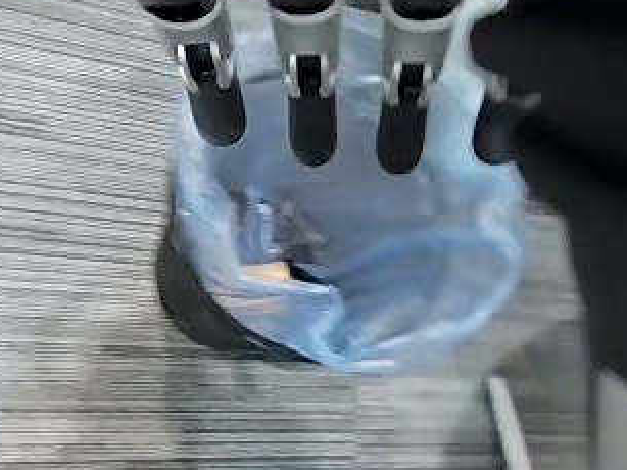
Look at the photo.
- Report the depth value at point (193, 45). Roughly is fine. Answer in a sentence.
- Point (193, 45) sits about 15 cm away.
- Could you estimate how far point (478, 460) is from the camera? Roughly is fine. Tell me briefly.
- Estimated at 68 cm.
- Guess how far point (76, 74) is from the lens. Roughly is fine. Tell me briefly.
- Looks like 64 cm.
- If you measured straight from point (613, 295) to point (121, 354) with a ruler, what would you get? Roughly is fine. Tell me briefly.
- Around 58 cm, point to point.
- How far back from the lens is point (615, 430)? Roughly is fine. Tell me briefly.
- About 8 cm from the camera.
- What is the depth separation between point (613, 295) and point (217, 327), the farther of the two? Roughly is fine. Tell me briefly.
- Just about 53 cm.
